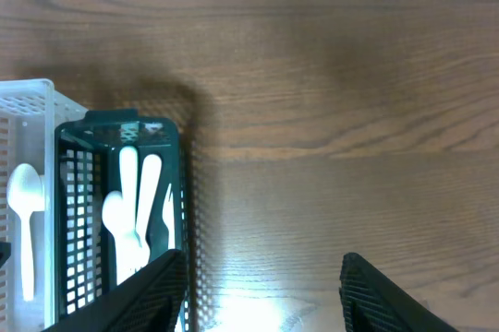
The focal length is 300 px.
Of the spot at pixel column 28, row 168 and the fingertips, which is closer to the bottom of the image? The fingertips
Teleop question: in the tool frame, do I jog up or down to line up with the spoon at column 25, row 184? Down
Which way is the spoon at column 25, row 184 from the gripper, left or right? Left
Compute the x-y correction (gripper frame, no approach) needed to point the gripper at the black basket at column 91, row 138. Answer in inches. 7.5 in to the left / 1.6 in down
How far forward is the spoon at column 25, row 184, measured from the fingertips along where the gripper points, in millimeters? 253 mm
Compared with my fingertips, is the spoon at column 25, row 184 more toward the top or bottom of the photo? Top
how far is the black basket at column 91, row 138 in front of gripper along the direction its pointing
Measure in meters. 0.239 m
